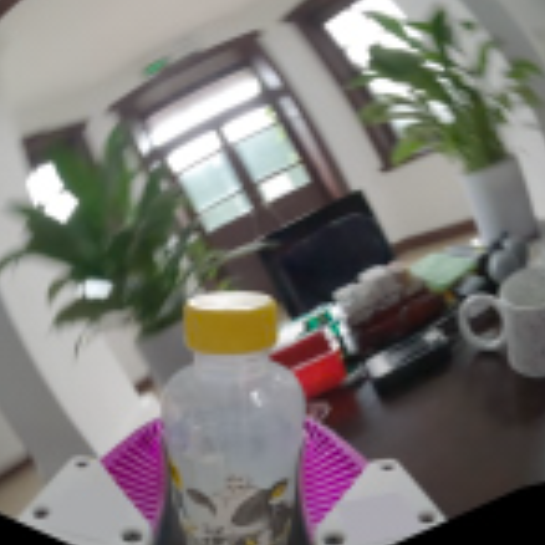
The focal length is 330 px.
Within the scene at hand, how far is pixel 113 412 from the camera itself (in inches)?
46.72

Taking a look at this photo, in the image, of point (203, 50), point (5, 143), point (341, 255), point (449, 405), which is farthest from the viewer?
point (203, 50)

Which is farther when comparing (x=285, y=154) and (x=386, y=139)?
(x=285, y=154)

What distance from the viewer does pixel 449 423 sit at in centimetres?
25.1

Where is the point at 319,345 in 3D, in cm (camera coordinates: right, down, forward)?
(7.2, 10.8, 48.0)

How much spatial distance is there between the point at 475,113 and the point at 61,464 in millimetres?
1744

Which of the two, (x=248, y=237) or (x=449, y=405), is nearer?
(x=449, y=405)

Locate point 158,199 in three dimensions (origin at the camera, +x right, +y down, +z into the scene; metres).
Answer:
(-0.153, -0.101, 0.420)

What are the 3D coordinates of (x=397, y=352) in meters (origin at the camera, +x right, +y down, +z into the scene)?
(0.160, 0.098, 0.384)

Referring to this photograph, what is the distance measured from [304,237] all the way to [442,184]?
283.4 cm

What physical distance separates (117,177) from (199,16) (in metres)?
3.421

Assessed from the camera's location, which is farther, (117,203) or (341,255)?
(341,255)

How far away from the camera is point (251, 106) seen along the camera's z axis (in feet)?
11.271

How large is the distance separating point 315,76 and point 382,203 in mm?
1531

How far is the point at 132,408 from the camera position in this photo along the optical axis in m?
1.324

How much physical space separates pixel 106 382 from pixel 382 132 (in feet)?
10.772

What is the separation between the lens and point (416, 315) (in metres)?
0.450

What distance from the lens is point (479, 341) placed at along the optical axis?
0.321m

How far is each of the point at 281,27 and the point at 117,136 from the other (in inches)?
138.98

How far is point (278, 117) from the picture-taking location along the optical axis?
3.414m

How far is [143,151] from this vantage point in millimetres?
3360

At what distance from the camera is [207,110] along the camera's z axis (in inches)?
135.95

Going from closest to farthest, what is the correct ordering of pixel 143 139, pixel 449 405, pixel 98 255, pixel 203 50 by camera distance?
1. pixel 449 405
2. pixel 98 255
3. pixel 203 50
4. pixel 143 139
